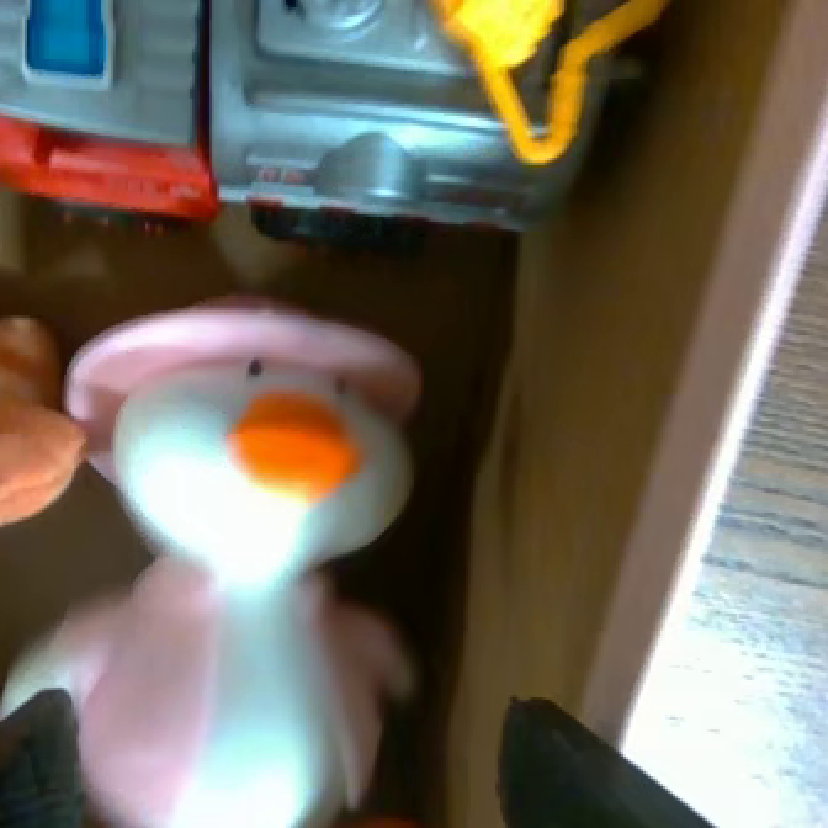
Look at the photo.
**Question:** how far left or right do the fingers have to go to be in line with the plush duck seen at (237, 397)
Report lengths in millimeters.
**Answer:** 10 mm left

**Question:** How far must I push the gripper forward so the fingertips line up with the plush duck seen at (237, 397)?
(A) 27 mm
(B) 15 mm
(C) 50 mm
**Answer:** C

